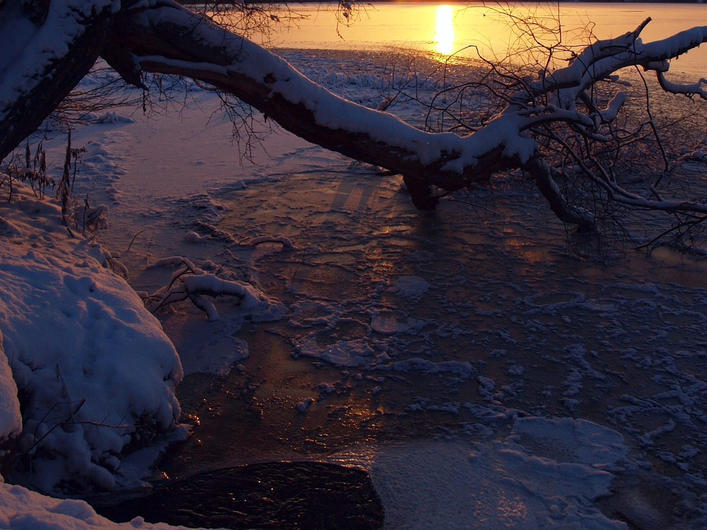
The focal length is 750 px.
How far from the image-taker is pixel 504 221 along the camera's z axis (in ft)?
30.0

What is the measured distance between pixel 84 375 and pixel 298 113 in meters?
2.66

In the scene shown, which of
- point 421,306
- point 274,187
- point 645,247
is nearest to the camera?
point 421,306

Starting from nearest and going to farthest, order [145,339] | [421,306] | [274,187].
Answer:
[145,339], [421,306], [274,187]

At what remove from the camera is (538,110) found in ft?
23.0

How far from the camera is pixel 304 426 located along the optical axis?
16.2ft

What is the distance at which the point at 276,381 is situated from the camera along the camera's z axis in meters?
5.50

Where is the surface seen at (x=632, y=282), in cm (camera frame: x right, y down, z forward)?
(276, 17, 724)

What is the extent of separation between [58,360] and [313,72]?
14.5 m

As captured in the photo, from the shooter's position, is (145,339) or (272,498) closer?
(272,498)

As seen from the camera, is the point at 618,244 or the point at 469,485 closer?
the point at 469,485

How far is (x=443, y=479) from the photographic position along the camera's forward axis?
4.38 metres

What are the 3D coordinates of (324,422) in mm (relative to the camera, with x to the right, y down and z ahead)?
(-173, 996, 4992)

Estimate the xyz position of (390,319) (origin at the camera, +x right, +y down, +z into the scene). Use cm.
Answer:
(33, 46, 646)

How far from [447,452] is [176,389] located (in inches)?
76.8

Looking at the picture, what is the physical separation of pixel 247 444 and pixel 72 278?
161cm

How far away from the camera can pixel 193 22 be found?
5679mm

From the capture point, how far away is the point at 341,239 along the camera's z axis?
27.6 ft

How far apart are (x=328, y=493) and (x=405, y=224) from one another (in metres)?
5.07

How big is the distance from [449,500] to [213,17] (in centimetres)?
622

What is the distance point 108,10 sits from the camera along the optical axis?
16.0ft

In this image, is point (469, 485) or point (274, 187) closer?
point (469, 485)

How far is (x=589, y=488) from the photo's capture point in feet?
14.0
